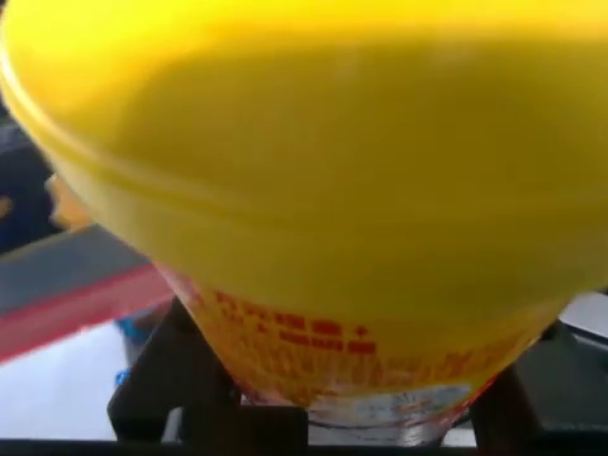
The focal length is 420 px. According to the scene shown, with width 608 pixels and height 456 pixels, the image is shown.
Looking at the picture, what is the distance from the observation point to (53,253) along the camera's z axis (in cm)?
36.7

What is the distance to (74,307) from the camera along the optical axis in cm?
34.7

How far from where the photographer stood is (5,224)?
0.356 m

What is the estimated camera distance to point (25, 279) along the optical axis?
351 mm

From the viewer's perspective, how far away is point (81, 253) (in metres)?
0.368

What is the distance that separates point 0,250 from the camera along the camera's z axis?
0.363 m
